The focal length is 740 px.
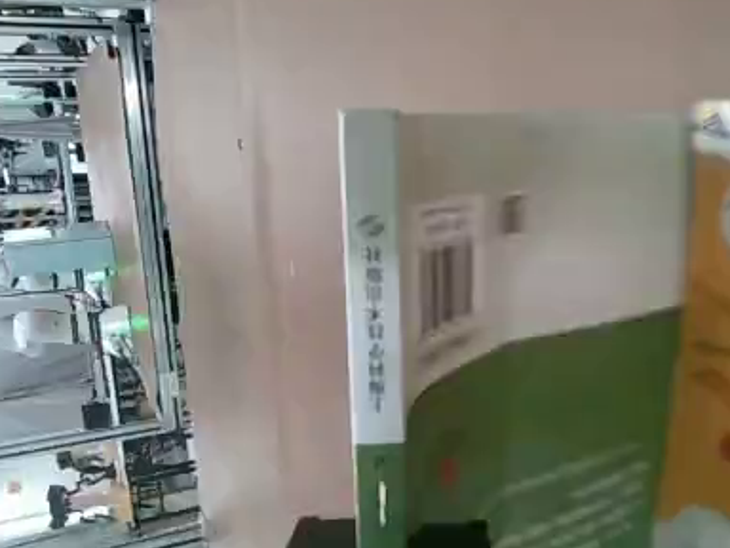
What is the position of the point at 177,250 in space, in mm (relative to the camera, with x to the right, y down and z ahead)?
(-367, -44, 1502)

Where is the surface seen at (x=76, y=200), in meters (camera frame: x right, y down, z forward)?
(-2.230, -0.558, 6.008)

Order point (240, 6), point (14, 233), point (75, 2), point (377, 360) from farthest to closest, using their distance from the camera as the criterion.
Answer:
point (14, 233) > point (75, 2) > point (240, 6) > point (377, 360)

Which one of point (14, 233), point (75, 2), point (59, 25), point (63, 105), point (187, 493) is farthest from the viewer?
point (63, 105)

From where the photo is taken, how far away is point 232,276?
1.053 m

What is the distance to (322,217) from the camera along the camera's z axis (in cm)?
67.3

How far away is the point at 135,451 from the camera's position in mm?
5391

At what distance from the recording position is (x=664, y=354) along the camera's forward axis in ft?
0.787

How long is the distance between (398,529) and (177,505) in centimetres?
551.9

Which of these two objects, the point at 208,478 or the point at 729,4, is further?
the point at 208,478

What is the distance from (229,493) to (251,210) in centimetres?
63.5

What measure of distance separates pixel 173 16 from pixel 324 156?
2.368 feet

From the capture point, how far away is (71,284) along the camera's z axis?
2926mm

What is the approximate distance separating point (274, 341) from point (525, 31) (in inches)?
23.08

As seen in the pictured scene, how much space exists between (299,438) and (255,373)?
7.48 inches

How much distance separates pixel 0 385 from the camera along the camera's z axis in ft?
19.832

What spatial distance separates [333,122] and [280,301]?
0.913ft

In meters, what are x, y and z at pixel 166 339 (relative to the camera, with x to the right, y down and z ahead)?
(-0.583, 0.198, 2.229)

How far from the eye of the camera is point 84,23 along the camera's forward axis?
2335 millimetres

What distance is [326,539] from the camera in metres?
0.130

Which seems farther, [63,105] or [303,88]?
[63,105]

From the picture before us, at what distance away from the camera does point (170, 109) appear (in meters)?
1.380

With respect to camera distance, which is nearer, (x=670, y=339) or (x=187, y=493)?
(x=670, y=339)
